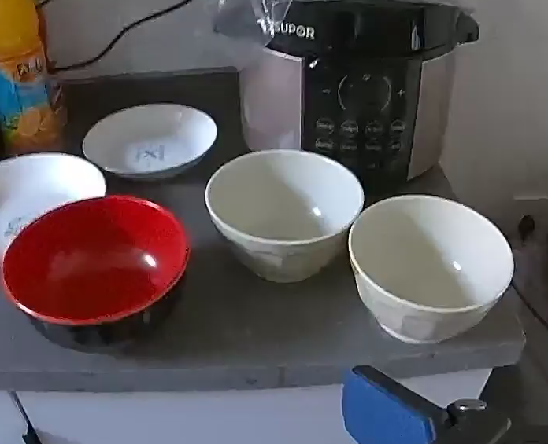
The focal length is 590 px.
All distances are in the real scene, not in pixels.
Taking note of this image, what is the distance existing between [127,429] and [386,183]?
384mm

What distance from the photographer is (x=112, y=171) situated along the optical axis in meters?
0.69

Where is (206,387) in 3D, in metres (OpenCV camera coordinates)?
(-0.057, 0.149, 0.510)

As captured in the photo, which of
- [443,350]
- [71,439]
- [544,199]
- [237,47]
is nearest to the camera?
[443,350]

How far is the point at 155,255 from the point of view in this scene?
0.55m

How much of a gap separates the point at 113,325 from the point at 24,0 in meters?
0.43

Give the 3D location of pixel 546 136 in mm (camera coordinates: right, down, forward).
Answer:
(521, -157, 1016)

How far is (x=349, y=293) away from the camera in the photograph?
57.1cm

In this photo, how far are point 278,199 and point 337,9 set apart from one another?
210 millimetres

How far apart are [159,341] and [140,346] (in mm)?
18

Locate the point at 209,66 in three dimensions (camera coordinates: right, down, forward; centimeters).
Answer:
(-9.3, -23.6, 86.4)

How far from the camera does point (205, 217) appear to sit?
2.169ft

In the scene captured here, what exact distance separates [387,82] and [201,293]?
11.01 inches

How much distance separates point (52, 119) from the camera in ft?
2.35

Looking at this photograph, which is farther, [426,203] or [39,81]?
[39,81]

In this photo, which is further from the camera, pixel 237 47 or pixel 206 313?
pixel 237 47

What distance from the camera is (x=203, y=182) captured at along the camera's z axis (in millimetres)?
712

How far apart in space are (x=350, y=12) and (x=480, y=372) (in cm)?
37.0

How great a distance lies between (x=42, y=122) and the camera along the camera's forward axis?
704 millimetres

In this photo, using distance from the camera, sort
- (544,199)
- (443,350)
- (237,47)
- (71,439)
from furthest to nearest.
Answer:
(544,199) → (237,47) → (71,439) → (443,350)

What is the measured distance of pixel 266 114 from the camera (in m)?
0.66

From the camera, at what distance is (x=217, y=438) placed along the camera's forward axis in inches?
22.52

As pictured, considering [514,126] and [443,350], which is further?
[514,126]
